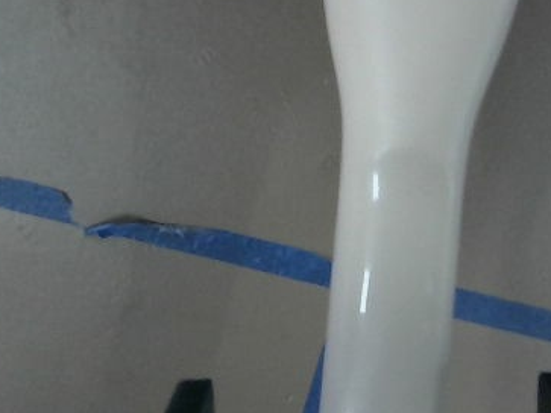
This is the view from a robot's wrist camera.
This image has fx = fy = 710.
farther from camera (the surface at x=59, y=214 vs the surface at x=243, y=0): surface at x=59, y=214
farther item, the surface at x=480, y=359 vs the surface at x=512, y=111: surface at x=480, y=359
camera-nearest of the surface at x=331, y=354 and the surface at x=528, y=96: surface at x=331, y=354
depth at the surface at x=31, y=403 (millimetres): 231
estimated 3D distance, the surface at x=528, y=96 to the surface at x=59, y=214 (millimetres): 131
